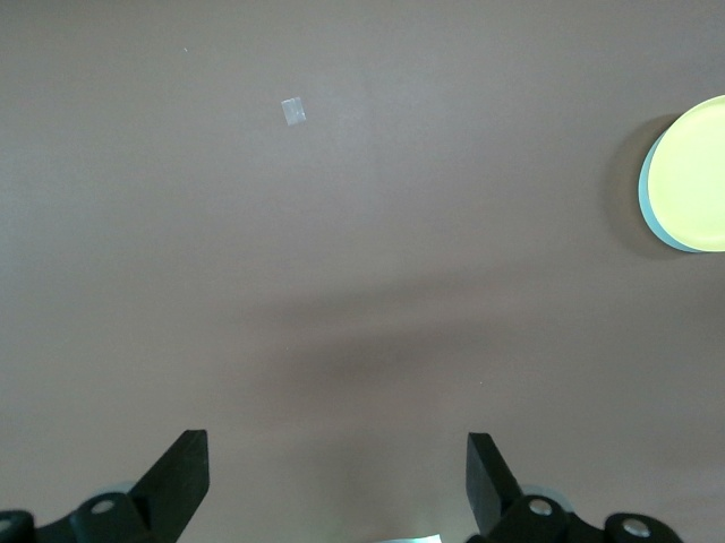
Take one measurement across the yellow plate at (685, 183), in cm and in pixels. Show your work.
Real size ≈ 16.2 cm
Edges: (686, 112), (686, 244)
Apparent size = 244 − 112 = 132 px
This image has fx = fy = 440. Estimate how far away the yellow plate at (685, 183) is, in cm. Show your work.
Depth = focal length × real size / apparent size = 440 × 16.2 / 132 = 54.0 cm
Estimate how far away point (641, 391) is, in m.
0.616
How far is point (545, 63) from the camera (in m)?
0.534
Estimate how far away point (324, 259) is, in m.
0.583
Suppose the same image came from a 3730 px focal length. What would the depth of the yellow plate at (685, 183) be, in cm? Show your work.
Depth = focal length × real size / apparent size = 3730 × 16.2 / 132 = 457.8 cm
